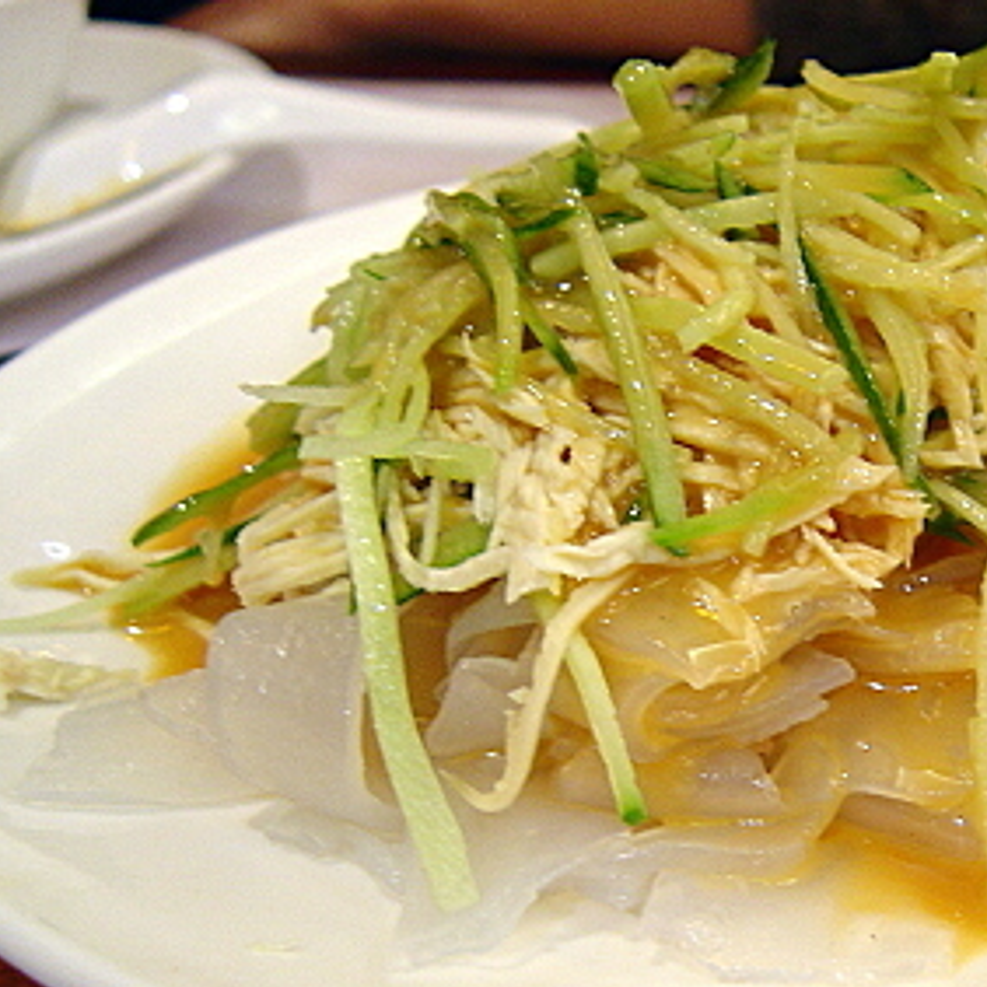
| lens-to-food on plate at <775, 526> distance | 251 millimetres |
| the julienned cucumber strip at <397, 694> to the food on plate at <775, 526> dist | 47 millimetres |
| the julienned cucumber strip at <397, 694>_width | 4 millimetres |
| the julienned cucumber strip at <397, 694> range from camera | 251 millimetres |
